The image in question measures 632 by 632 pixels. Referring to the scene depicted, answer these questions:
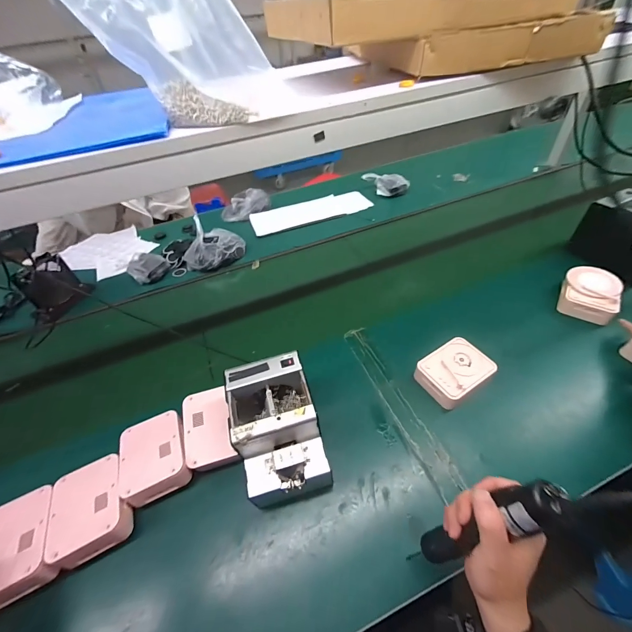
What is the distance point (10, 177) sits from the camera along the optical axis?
316mm

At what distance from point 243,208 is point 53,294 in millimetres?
628

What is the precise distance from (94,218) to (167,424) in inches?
51.03

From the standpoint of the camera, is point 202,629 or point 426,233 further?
point 426,233

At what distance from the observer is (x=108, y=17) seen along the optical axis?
30.9 cm

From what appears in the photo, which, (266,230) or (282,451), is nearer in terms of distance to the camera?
(282,451)

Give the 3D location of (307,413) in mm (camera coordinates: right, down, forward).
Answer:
(-11, 140, 445)

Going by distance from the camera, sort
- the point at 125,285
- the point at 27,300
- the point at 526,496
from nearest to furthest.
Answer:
the point at 526,496 < the point at 27,300 < the point at 125,285

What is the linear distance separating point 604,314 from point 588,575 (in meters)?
0.789

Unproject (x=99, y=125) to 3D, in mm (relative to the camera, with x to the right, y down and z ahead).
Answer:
(-307, -272, 442)

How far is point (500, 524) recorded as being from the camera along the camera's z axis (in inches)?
11.72

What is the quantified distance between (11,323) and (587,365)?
1.413 m

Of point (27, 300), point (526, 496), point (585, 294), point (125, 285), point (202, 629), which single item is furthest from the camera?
point (125, 285)

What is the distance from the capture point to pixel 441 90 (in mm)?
457

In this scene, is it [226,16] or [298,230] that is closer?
[226,16]

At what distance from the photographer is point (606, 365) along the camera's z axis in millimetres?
623

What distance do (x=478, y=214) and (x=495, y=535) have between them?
3.093 feet

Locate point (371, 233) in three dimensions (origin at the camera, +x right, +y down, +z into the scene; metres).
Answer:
(0.176, -0.264, 0.994)

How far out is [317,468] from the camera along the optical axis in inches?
18.05

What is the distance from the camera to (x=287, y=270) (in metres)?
0.964

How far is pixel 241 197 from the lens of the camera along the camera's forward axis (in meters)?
1.151

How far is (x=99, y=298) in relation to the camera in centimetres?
97.0

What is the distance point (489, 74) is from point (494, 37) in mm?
42
